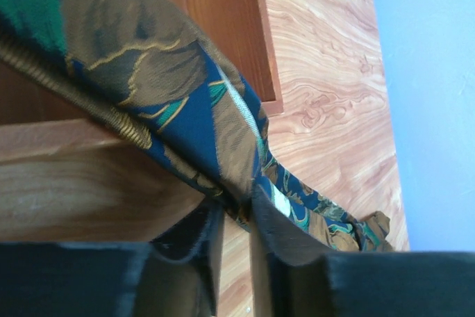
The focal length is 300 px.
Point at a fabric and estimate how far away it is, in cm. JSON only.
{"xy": [108, 45], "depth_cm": 6.6}
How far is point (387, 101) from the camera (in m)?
0.61
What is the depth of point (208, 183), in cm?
10.4
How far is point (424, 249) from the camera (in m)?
0.65
